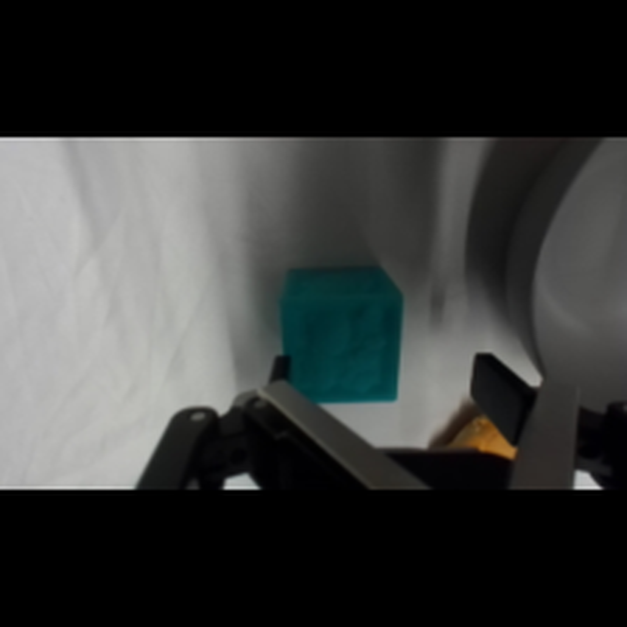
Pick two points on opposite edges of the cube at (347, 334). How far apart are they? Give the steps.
Physical size ≈ 5.4 cm
Edges: (281, 334), (398, 334)
Apparent size = 398 − 281 = 117 px
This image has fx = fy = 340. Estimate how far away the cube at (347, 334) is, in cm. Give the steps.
Depth = focal length × physical size / apparent size = 340 × 5.4 / 117 = 15.7 cm
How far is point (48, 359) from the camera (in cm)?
21.5
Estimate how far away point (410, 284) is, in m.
0.20
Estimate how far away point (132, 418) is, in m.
0.23
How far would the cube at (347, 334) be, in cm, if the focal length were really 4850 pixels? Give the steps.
Depth = focal length × physical size / apparent size = 4850 × 5.4 / 117 = 223.8 cm
